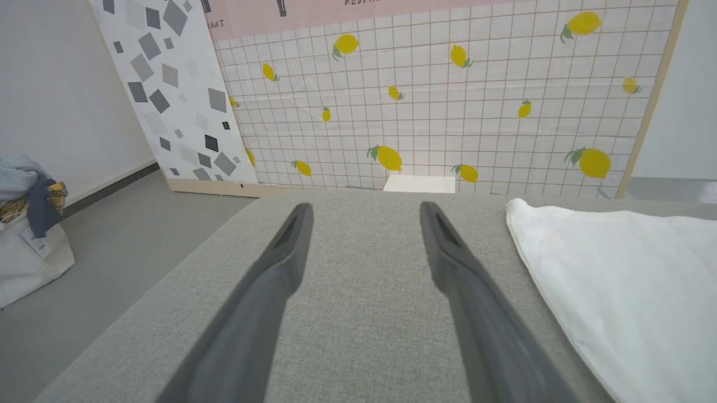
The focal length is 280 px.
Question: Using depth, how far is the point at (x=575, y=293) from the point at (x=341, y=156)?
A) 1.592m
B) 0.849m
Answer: B

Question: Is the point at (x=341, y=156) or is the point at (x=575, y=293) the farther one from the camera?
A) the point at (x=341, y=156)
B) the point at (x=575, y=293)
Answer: A

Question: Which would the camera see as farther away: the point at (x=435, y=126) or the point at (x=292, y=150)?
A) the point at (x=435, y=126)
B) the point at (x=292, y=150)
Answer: B

